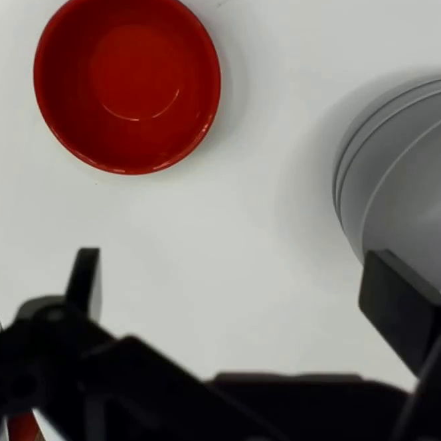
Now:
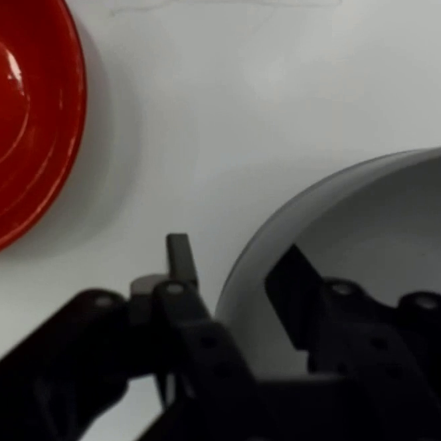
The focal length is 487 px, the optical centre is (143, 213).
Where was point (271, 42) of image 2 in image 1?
[320, 1]
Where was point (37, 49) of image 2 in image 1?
[182, 38]
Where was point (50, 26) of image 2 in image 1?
[192, 31]
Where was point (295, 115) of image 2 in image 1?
[340, 42]
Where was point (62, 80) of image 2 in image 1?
[202, 58]
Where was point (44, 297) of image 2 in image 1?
[203, 174]
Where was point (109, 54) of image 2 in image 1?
[222, 29]
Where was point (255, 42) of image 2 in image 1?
[310, 3]
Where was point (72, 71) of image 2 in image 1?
[209, 55]
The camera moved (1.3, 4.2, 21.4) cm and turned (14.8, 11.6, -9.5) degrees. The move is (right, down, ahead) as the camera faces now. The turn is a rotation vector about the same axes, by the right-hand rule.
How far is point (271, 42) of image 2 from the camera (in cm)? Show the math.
Same point in image 1: (320, 1)
Lens distortion: small
Without the rotation = (320, 1) rotated by (-14.8, -11.6, 9.5) degrees = (226, 165)
Disparity in y = 165 − 42 = 123 px
Pixels from centre = 165 − 213 = -48 px
Depth = (focal length × move down − pixels from centre × move ahead) / disparity = (487 × 4.2 − (-48) × 21.4) / 123 = (2045.4 − (-1027.2)) / 123 = 3072.6 / 123 = 25.0 cm
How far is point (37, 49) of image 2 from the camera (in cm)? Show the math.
Same point in image 1: (182, 38)
Lens distortion: small
Without the rotation = (182, 38) rotated by (-14.8, -11.6, 9.5) degrees = (100, 171)
Disparity in y = 171 − 49 = 122 px
Pixels from centre = 171 − 213 = -42 px
Depth = (focal length × move down − pixels from centre × move ahead) / disparity = (487 × 4.2 − (-42) × 21.4) / 122 = (2045.4 − (-898.8)) / 122 = 2944.2 / 122 = 24.1 cm
